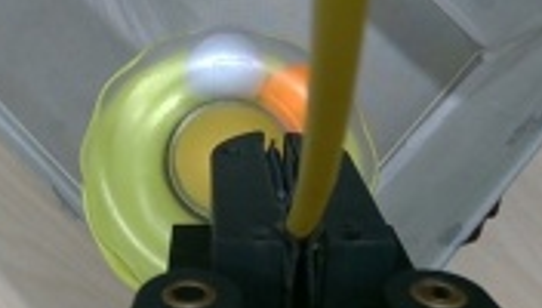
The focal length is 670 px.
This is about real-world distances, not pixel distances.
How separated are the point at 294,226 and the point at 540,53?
1.059ft

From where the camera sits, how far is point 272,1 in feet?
1.522

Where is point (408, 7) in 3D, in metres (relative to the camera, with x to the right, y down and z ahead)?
(0.094, -0.102, 0.475)

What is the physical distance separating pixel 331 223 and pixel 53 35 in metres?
0.393

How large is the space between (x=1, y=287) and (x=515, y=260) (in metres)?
0.340

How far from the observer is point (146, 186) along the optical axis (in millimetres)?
180

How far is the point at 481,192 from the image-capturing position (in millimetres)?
271

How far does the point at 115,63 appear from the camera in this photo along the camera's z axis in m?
0.441

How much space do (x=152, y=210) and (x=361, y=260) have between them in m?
0.106

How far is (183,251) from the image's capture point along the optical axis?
0.095 meters

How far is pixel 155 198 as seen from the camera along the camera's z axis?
0.589 feet

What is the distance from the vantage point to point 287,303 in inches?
3.49

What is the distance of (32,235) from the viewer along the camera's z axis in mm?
425

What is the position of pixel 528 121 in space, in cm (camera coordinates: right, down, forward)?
(10.8, -1.4, 29.3)

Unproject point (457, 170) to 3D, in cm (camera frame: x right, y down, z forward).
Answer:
(8.9, 0.8, 33.1)

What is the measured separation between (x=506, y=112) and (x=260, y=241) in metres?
0.278

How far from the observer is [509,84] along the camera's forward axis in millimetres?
380
